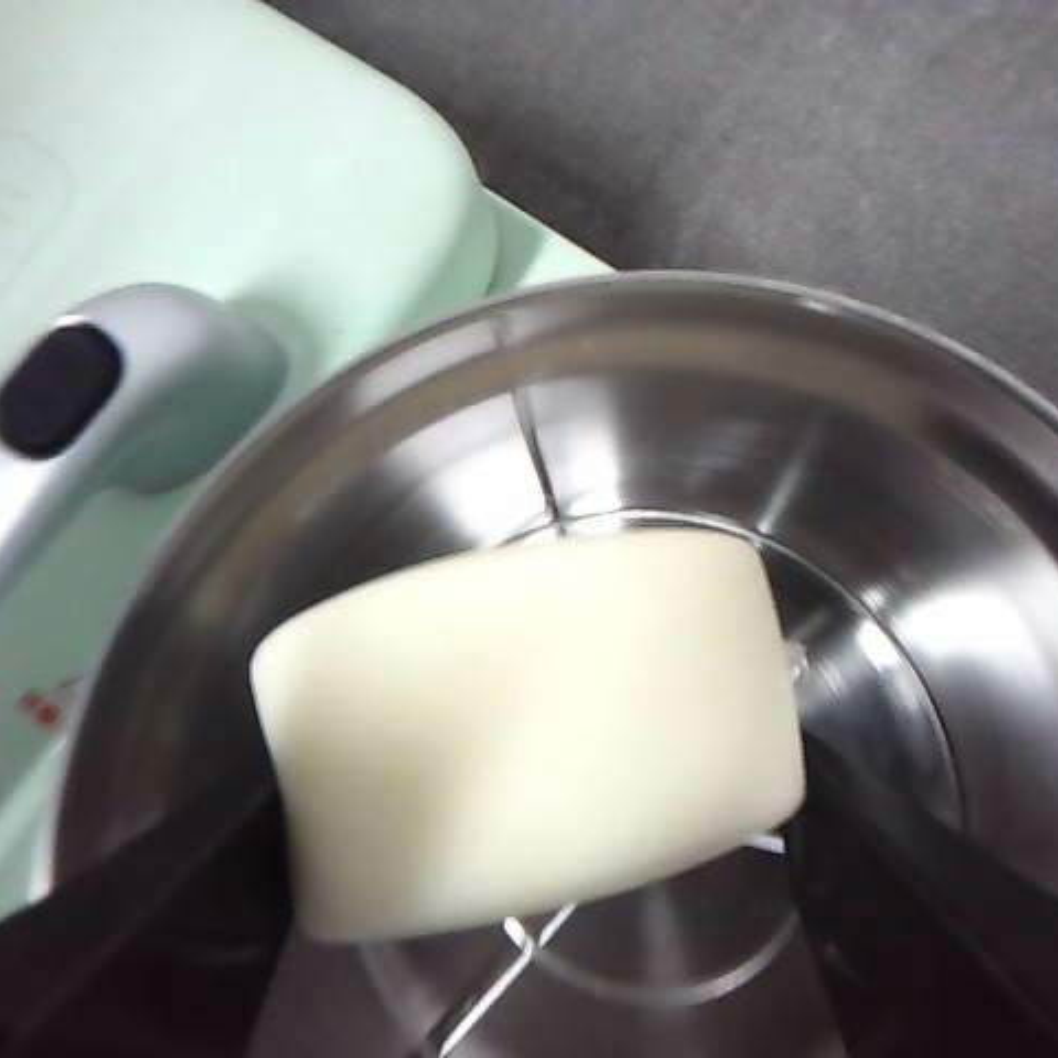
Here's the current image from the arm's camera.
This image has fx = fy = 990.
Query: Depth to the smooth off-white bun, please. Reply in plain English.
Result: Depth: 0.11 meters.
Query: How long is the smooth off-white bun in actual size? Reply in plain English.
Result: around 0.06 meters
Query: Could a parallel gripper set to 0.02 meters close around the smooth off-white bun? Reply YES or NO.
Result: NO.
